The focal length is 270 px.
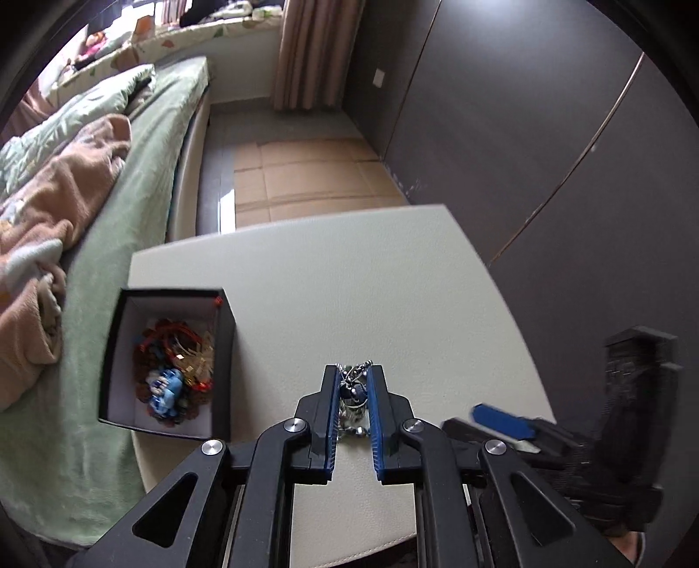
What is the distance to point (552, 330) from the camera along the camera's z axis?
54.0cm

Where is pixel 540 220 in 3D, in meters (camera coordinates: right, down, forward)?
(0.460, -0.203, 0.516)

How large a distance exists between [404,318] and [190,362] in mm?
206

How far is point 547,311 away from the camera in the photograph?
54.8 cm

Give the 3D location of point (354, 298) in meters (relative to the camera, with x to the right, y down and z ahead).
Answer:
(0.003, -0.005, 0.274)

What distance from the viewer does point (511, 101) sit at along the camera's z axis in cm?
45.4

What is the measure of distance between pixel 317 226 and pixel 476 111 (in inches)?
26.62

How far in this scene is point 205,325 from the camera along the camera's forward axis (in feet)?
0.714

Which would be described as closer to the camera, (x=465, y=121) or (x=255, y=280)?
(x=255, y=280)

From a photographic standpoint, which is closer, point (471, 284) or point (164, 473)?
point (164, 473)

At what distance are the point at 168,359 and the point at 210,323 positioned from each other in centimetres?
5.2

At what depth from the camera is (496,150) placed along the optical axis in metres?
0.568

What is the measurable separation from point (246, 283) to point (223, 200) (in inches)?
32.12

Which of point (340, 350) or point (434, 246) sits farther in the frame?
point (434, 246)

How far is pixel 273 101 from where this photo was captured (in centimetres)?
115.0

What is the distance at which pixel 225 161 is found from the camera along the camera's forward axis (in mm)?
990

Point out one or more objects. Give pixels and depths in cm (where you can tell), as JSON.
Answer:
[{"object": "green sheet", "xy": [109, 303]}, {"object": "white table", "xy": [350, 284], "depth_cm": 28.1}, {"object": "silver chain necklace", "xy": [355, 395]}, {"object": "black box", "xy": [166, 362], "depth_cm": 18.4}]

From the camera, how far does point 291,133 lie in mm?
1167
